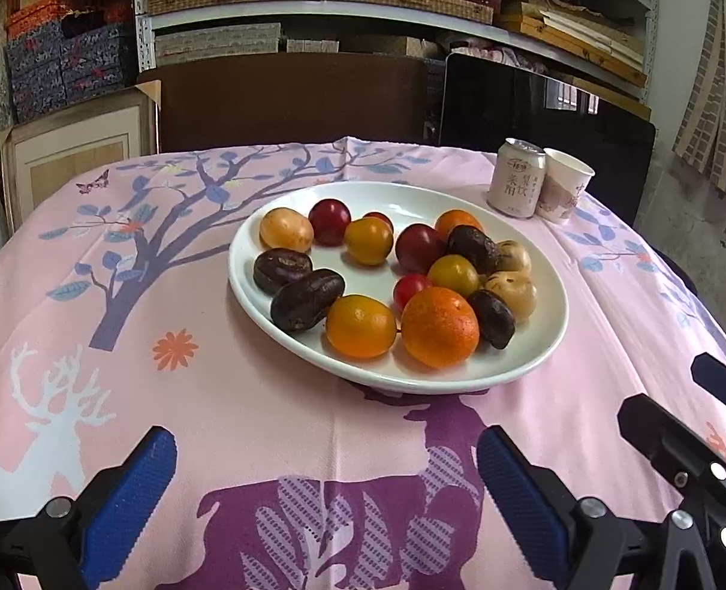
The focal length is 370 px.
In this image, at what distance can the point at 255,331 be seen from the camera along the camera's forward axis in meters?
0.234

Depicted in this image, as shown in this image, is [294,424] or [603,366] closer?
[294,424]

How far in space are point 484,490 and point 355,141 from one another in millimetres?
556

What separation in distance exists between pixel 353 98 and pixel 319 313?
1010 millimetres

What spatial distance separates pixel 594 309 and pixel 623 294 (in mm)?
61

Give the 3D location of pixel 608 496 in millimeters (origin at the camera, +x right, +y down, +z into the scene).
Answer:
(153, 115, 161)

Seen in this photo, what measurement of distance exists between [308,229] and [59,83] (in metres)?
1.318

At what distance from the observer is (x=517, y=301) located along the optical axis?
9.52 inches

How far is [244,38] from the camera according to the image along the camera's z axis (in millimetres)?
892

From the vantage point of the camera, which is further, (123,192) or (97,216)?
(123,192)

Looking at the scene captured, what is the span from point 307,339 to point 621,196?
1.541m

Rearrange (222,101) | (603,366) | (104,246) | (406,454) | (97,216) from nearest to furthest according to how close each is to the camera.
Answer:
(406,454) < (603,366) < (104,246) < (97,216) < (222,101)

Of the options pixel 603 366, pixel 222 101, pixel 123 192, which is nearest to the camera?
pixel 603 366

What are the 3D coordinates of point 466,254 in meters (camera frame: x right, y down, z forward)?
(0.075, -0.030, 0.258)

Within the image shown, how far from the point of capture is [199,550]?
0.125 m

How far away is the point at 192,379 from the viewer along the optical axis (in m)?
0.200

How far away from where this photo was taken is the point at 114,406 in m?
0.175

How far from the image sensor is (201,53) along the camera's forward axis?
88.7cm

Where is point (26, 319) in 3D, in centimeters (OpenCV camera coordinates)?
(-27.1, 1.3, 20.6)

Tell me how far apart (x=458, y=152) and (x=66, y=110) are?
1.193 meters

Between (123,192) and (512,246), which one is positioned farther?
(123,192)

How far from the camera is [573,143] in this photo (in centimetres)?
108.1

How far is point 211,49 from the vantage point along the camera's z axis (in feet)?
2.908
